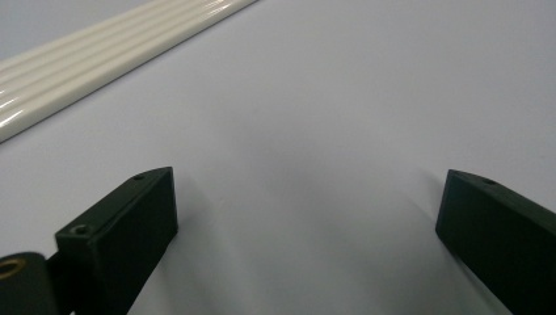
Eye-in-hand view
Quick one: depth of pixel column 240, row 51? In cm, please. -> Estimated at 13.6 centimeters.
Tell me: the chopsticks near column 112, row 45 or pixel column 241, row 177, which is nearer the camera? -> Pixel column 241, row 177 is nearer the lens.
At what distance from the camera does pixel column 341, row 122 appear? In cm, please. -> Its depth is about 11.8 centimeters.
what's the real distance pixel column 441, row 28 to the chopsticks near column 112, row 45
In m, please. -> Best guess: 0.162 meters.
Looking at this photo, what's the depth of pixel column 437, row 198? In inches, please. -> Looks like 4.0 inches.
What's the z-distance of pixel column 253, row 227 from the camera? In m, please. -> Maybe 0.097 meters.
